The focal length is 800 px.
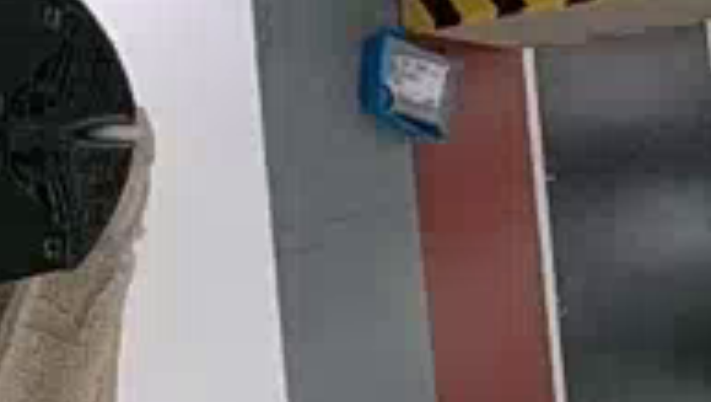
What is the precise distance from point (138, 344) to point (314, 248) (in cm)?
140.8

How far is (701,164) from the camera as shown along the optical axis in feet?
17.96

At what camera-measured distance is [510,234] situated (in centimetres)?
270.4

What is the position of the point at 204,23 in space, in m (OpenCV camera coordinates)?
(-0.084, -0.100, 0.449)

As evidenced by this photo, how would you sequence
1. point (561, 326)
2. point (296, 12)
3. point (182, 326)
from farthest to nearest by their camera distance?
point (561, 326)
point (296, 12)
point (182, 326)

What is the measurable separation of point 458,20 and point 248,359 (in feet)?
5.88

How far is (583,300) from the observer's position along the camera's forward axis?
3283mm

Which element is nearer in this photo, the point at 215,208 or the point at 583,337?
the point at 215,208

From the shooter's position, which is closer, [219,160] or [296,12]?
[219,160]

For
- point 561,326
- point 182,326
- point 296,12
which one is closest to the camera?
point 182,326

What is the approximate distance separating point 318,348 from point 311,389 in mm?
87

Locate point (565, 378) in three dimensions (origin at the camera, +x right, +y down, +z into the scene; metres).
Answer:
(0.799, 0.666, 3.040)

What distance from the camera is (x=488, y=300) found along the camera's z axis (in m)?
2.54

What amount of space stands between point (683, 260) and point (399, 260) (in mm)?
3263

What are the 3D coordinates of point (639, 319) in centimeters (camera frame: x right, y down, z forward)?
(139.7, 57.6, 389.8)

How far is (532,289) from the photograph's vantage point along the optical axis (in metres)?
2.83

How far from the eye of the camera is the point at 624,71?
4023mm

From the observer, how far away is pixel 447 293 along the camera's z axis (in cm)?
231.6

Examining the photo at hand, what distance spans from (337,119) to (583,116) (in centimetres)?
187.0

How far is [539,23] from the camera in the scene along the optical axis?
2.37 m

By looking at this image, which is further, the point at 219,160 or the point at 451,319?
the point at 451,319

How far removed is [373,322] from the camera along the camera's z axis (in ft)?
6.54

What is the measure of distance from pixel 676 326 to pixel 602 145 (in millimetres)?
1505
